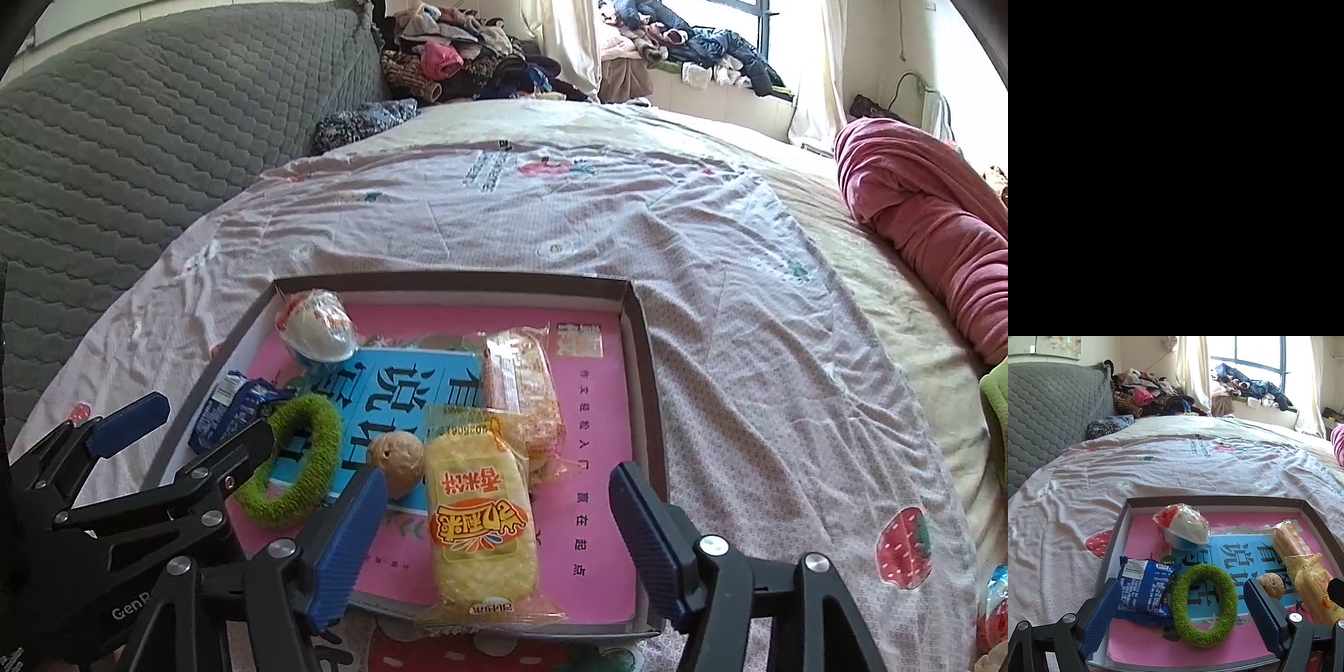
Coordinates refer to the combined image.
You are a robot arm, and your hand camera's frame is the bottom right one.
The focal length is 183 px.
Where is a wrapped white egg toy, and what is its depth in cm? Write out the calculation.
Pixel: (1184, 526)
Edge pixels: (1171, 505), (1196, 548)
Size in the image = √((1196 - 1171)² + (548 - 505)²) = 50 px
Physical size ≈ 6.0 cm
Depth = focal length × physical size / size in the image = 183 × 6.0 / 50 = 22.0 cm
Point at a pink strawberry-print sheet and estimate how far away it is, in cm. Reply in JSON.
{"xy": [1054, 512], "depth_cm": 29.3}
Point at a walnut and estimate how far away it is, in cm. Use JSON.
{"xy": [1270, 585], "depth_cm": 16.1}
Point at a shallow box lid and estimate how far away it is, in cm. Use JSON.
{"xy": [1216, 501], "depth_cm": 27.7}
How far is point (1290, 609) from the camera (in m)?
0.166
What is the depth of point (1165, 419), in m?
1.107
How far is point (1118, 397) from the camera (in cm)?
118.3
